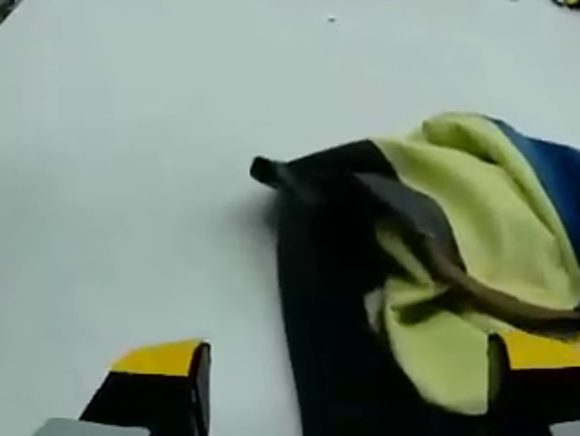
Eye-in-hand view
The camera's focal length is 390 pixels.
Estimate depth: the spot at (203, 41).
=> 38.8 centimeters
what depth is the spot at (221, 62) at
=> 36.0 centimeters
Quick one: depth of the spot at (391, 28)?
=> 47.2 centimeters
which is nearer, the spot at (484, 298) or the spot at (39, 93)
=> The spot at (484, 298)
Which one is closer up, the spot at (139, 148) or the spot at (544, 249)?
=> The spot at (544, 249)
